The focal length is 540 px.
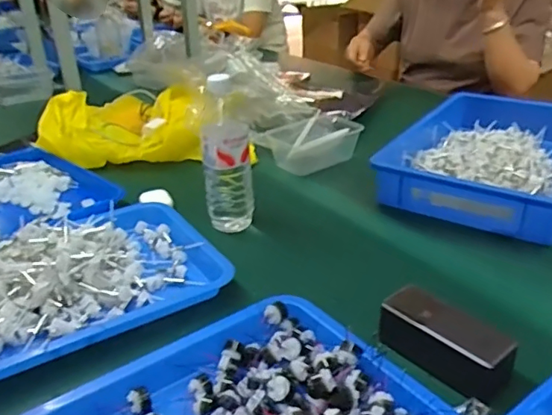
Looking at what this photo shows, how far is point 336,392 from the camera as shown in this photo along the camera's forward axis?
1.590ft

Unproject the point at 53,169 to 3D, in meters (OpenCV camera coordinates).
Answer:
(-0.423, -0.072, 1.036)

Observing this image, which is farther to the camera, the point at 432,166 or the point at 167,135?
the point at 167,135

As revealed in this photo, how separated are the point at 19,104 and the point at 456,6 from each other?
1.228 meters

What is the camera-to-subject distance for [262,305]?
1.979 feet

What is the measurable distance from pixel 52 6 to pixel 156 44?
0.880ft

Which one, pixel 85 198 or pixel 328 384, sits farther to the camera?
pixel 85 198

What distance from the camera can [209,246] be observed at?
0.735 metres

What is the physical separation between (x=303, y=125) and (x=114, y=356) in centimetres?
63.1

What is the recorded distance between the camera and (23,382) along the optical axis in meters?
0.555

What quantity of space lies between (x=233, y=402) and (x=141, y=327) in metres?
0.177

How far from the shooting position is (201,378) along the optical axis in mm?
525

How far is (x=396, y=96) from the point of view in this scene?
1246mm

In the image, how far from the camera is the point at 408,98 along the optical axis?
123.2 centimetres

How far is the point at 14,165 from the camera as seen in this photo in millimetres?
1046

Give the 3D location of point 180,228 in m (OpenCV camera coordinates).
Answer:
(-0.143, 0.032, 0.820)

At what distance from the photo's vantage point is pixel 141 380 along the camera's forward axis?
530 millimetres

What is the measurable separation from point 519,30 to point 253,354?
1.193m

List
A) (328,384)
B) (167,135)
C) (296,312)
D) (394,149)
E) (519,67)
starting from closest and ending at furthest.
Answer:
(328,384) < (296,312) < (394,149) < (167,135) < (519,67)

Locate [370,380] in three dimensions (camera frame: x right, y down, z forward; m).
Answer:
(0.086, 0.157, 0.497)

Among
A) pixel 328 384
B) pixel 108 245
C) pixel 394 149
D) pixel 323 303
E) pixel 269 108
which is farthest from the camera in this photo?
pixel 269 108

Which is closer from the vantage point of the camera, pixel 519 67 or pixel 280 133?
pixel 280 133

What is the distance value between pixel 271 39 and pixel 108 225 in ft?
6.003
